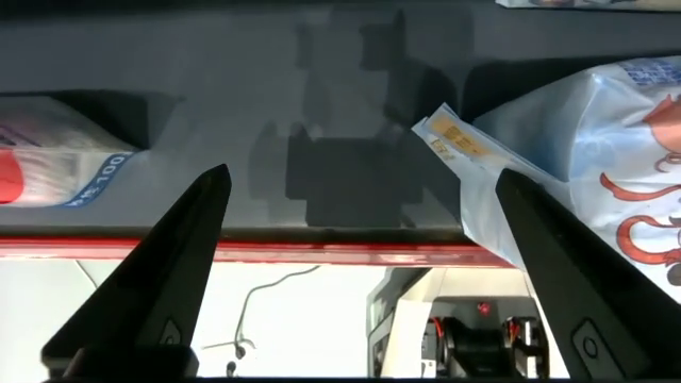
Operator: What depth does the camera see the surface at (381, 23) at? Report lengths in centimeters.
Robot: 19.2 centimeters.
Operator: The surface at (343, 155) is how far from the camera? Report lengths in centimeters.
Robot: 19.7 centimeters.
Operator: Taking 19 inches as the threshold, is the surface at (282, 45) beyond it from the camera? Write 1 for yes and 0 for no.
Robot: 0
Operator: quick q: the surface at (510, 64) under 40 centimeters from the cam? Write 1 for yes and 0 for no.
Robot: 1
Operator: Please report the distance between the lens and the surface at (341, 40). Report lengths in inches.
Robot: 7.6 inches.
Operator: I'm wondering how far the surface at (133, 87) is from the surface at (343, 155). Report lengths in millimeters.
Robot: 128 millimeters.
